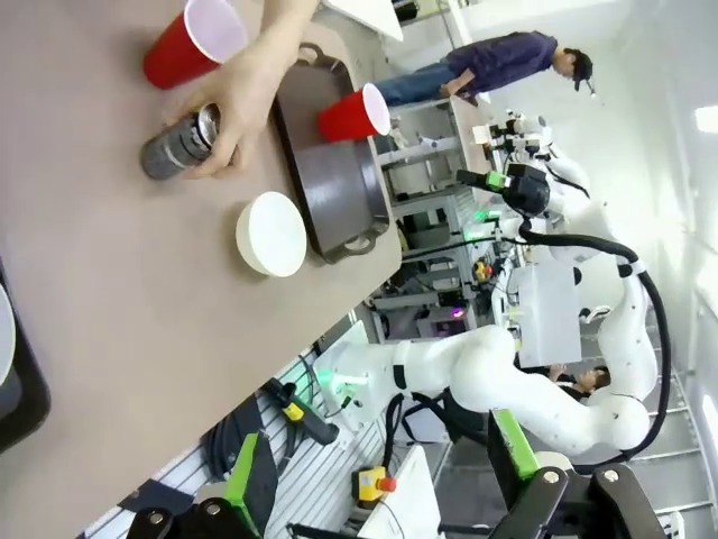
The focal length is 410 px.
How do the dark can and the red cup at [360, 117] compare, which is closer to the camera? The dark can.
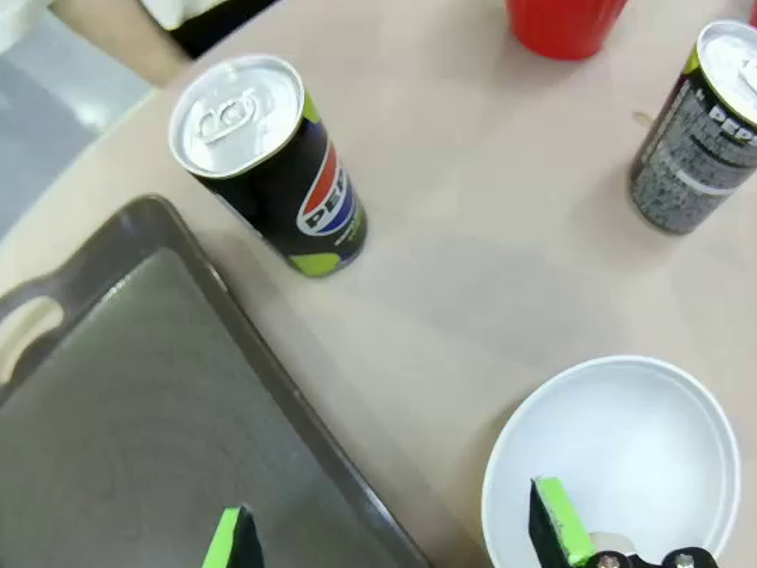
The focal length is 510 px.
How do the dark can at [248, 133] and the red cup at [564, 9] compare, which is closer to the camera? The dark can.
